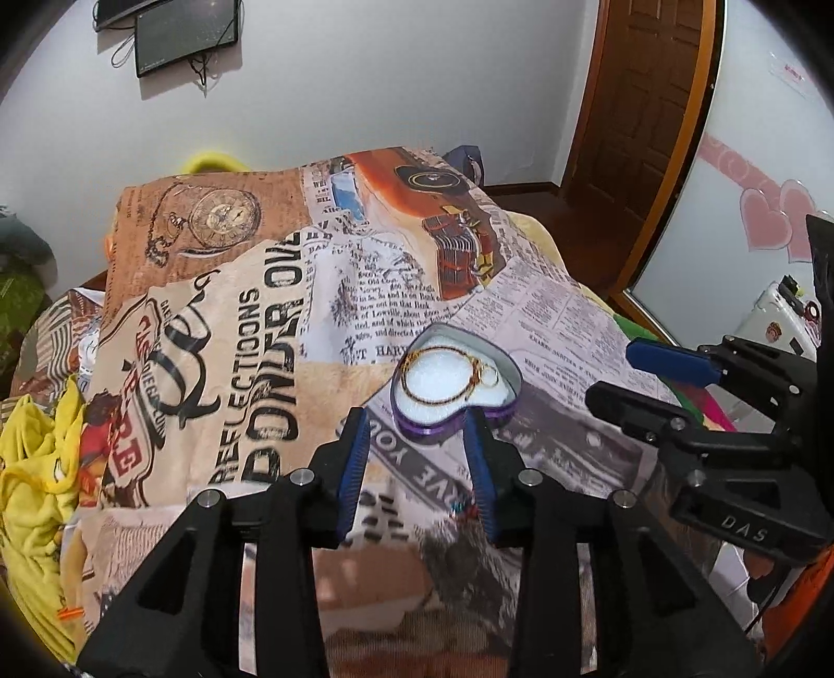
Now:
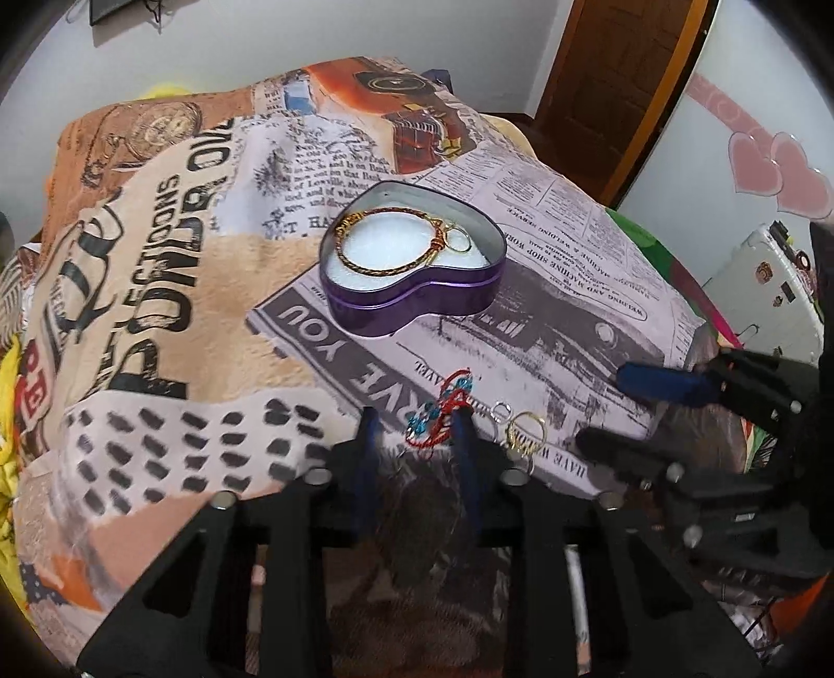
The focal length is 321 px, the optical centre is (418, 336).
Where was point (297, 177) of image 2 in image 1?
[363, 306]
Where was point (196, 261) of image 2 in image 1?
[292, 382]
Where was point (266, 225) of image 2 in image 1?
[342, 352]
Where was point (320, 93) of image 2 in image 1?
[365, 188]
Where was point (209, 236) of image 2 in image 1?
[299, 361]
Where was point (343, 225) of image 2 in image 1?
[405, 363]
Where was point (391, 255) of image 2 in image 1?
[441, 387]
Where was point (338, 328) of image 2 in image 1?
[402, 439]
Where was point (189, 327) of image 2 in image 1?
[298, 437]
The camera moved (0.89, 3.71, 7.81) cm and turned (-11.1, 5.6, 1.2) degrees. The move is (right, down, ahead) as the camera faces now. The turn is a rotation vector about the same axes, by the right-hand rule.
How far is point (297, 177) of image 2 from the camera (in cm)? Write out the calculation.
In image 1: (363, 306)
Lens distortion: too large to triangulate
Depth ≈ 21.7 cm
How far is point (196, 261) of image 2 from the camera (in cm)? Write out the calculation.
In image 1: (292, 382)
Lens distortion: too large to triangulate
Depth ≈ 15.4 cm
